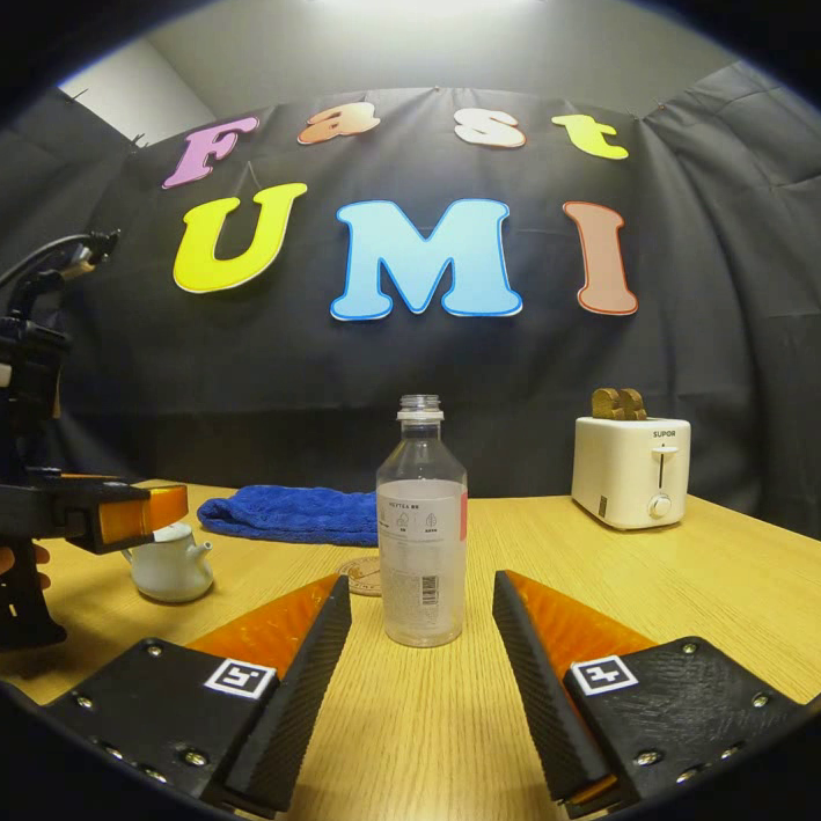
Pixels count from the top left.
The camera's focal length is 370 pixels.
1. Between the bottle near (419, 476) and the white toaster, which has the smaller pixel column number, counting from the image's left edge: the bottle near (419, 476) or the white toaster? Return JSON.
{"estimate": "the bottle"}
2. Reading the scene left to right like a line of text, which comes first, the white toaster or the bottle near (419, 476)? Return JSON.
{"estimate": "the bottle"}
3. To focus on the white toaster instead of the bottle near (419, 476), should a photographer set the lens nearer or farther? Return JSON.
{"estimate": "farther"}
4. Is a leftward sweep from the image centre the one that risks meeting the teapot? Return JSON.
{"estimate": "yes"}
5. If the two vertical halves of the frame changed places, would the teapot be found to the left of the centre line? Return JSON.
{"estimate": "no"}
